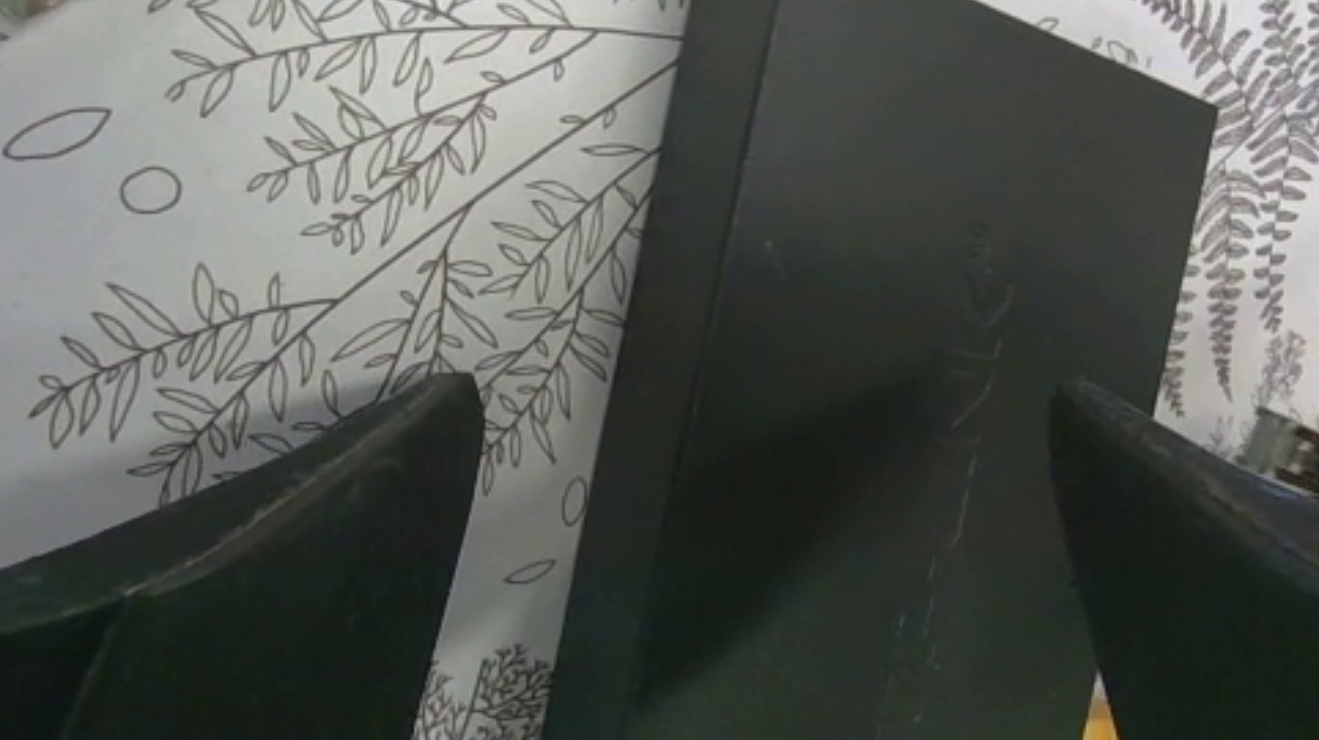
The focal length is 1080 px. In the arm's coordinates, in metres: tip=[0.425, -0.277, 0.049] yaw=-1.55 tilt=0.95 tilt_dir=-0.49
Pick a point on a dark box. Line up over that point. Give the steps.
Dark box: at (922, 209)
Going straight down, the gripper lands at: (758, 404)
Gap right in the picture ≈ 0.028 m
Gap up in the picture ≈ 0.026 m
Picture right, in the arm's axes = (cos(yaw), sin(yaw)) = (cos(-1.55), sin(-1.55)) = (0.021, -1.000)
Picture up, in the arm's axes = (-sin(yaw), cos(yaw)) = (1.000, 0.021)
Move = gap right * picture right + gap up * picture up = 0.028 * (0.021, -1.000) + 0.026 * (1.000, 0.021) = (0.027, -0.027) m
New position = tip + move = (0.425, -0.277) + (0.027, -0.027) = (0.452, -0.304) m
Length of the move = sqrt(0.027^2 + (-0.027)^2) = 0.038 m
Already lined up (within 0.02 m)? 0.038 >= 0.02, so no
